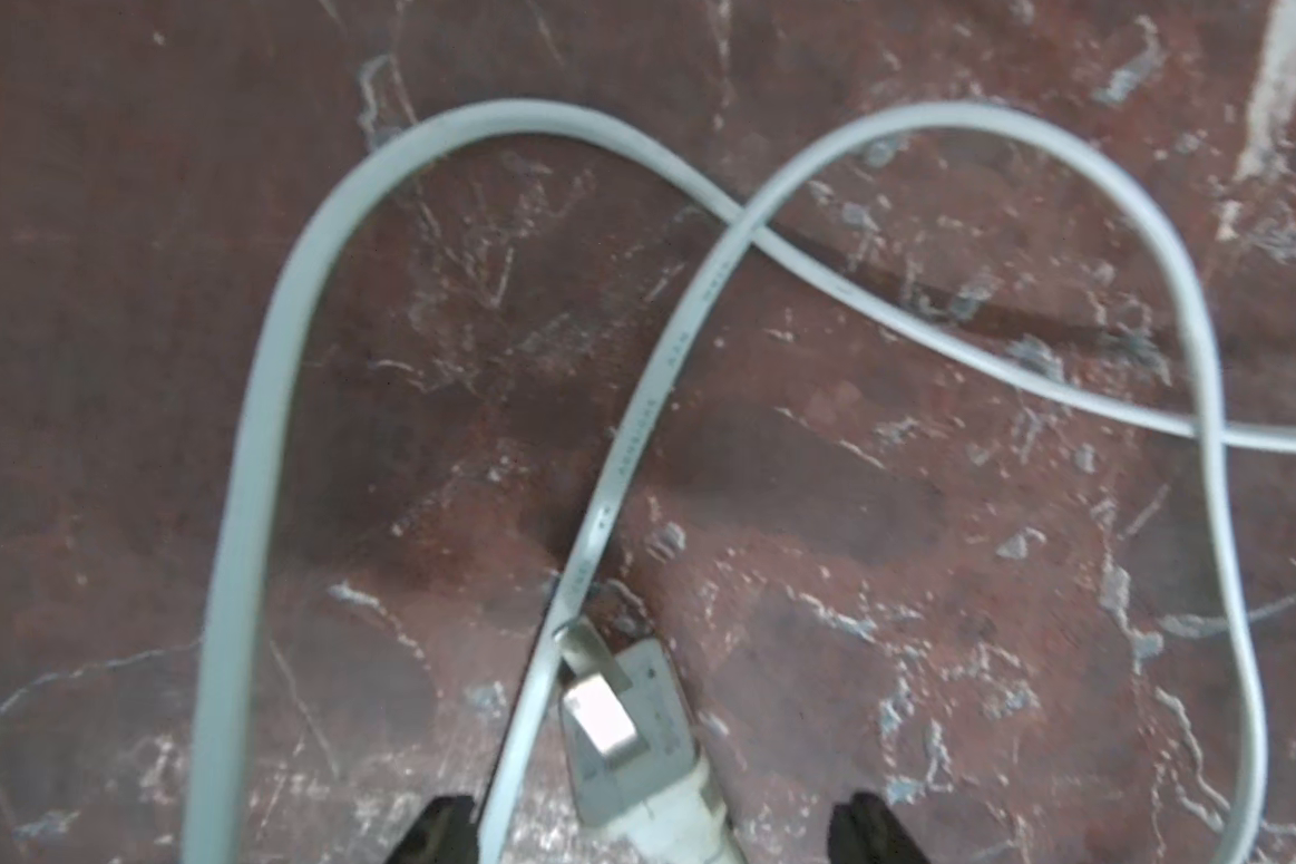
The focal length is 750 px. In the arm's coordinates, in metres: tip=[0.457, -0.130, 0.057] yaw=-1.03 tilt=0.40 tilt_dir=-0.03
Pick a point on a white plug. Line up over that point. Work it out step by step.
White plug: at (649, 796)
Spot straight below the gripper: (635, 773)
Error right in the picture ≈ 0.002 m
Error up in the picture ≈ -0.002 m
Picture right, in the arm's axes = (cos(yaw), sin(yaw)) = (cos(-1.03), sin(-1.03)) = (0.515, -0.857)
Picture up, in the arm's axes = (-sin(yaw), cos(yaw)) = (0.857, 0.515)
Move = error right × picture right + error up × picture up = 0.002 × (0.515, -0.857) + (-0.002) × (0.857, 0.515) = (-0.001, -0.003) m
New position = tip + move = (0.457, -0.130) + (-0.001, -0.003) = (0.456, -0.133) m
Distance to move = √((-0.001)² + (-0.003)²) = 0.003 m
Lined up already (within 0.02 m)? 0.003 < 0.02, so yes
